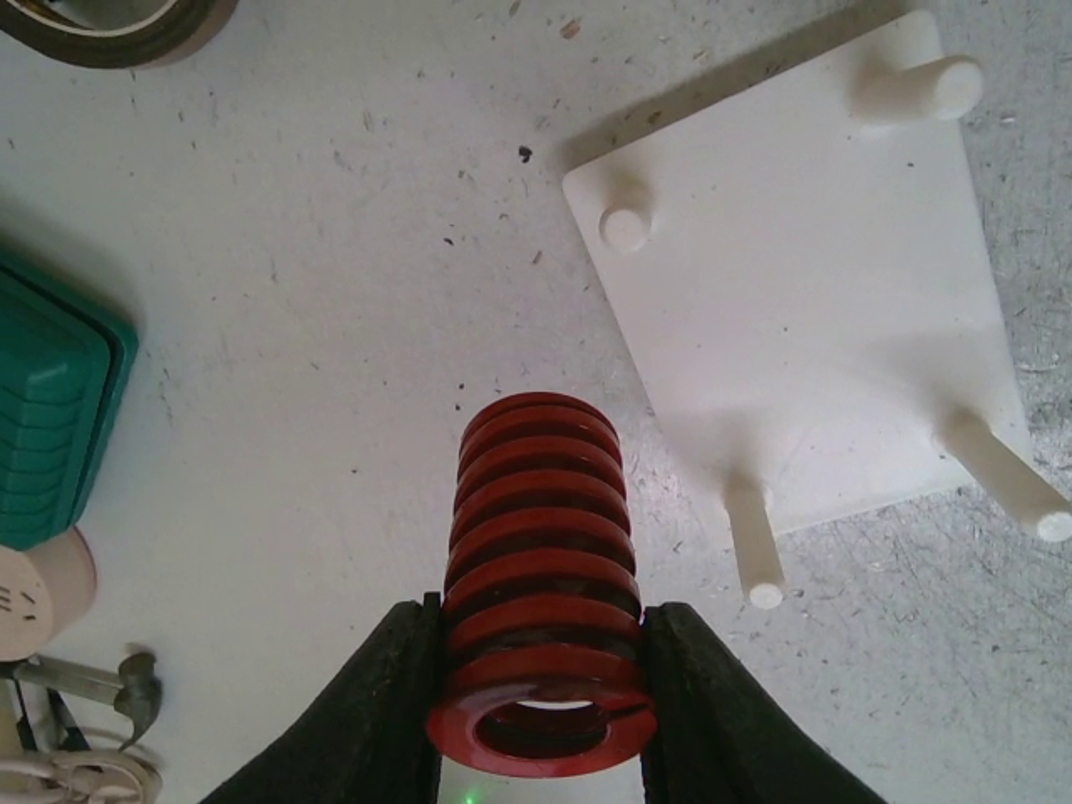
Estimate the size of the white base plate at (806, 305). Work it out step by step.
Real size ≈ 15.6 cm
Edge pixels: (744, 93), (910, 496)
Size in the image = √((910 − 744)² + (496 − 93)²) = 436 px
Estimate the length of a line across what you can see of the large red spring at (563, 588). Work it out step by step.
Real size ≈ 2.7 cm
Edge pixels: (447, 575), (636, 597)
Size in the image = √((636 − 447)² + (597 − 575)²) = 190 px
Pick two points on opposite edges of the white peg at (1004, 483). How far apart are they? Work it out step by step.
Real size ≈ 1.4 cm
Edge pixels: (993, 496), (1025, 462)
Size in the image = √((1025 − 993)² + (496 − 462)²) = 47 px
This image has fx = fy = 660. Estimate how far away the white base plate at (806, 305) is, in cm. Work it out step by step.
Distance from the camera = focal length × real size / size in the image = 660 × 15.6 / 436 = 23.6 cm
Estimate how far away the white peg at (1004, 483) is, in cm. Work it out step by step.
Distance from the camera = focal length × real size / size in the image = 660 × 1.4 / 47 = 19.7 cm
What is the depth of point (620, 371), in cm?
26.0
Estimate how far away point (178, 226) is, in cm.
26.8
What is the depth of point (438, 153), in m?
0.240
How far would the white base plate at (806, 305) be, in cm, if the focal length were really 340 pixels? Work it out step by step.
Distance from the camera = focal length × real size / size in the image = 340 × 15.6 / 436 = 12.2 cm
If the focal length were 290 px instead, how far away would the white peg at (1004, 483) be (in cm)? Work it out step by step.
Distance from the camera = focal length × real size / size in the image = 290 × 1.4 / 47 = 8.6 cm
